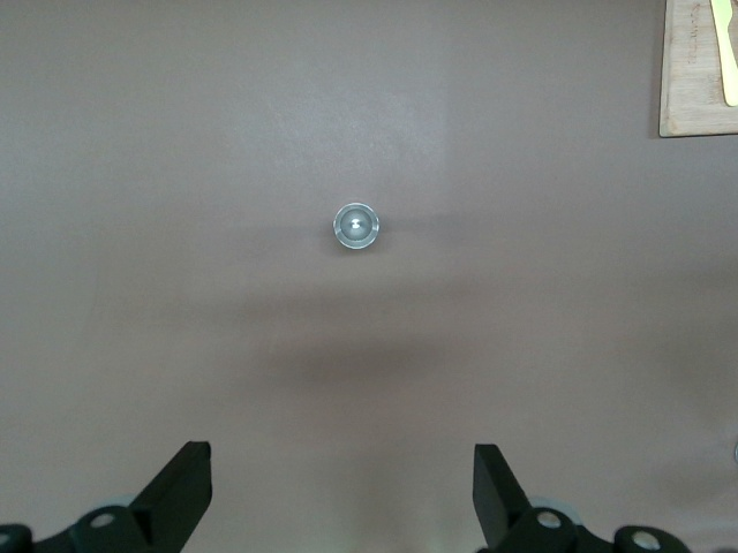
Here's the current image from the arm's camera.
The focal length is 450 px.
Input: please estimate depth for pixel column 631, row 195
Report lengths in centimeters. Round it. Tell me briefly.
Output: Along the camera's viewing axis, pixel column 631, row 195 is 59 centimeters out.
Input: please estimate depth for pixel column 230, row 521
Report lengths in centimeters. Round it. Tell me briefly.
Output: Along the camera's viewing axis, pixel column 230, row 521 is 66 centimeters out.
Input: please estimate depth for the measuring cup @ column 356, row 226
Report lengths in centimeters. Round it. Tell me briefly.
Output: Along the camera's viewing axis, the measuring cup @ column 356, row 226 is 50 centimeters out.
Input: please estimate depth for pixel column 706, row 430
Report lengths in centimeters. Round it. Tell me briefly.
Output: Along the camera's viewing axis, pixel column 706, row 430 is 67 centimeters out.
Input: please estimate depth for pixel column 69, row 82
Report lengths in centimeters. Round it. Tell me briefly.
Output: Along the camera's viewing axis, pixel column 69, row 82 is 53 centimeters out.
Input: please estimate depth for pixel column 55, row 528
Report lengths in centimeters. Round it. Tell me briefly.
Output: Along the camera's viewing axis, pixel column 55, row 528 is 65 centimeters out.
